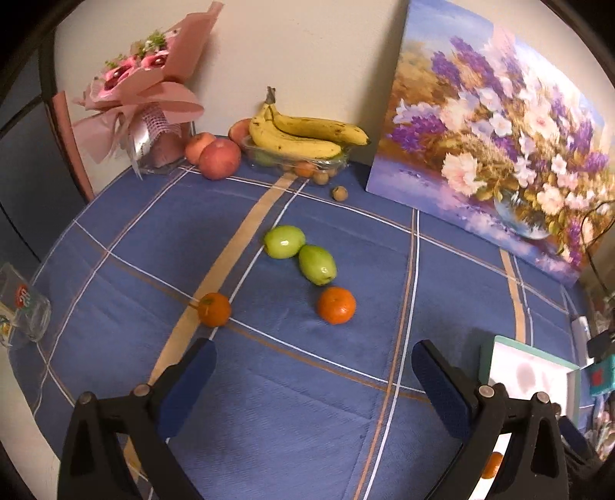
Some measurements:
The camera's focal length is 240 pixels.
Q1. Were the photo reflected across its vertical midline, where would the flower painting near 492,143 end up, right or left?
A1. Left

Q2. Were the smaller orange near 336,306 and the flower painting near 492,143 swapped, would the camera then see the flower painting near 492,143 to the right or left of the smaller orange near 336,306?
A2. Left

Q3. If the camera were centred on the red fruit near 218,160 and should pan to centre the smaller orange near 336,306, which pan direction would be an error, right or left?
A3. Left

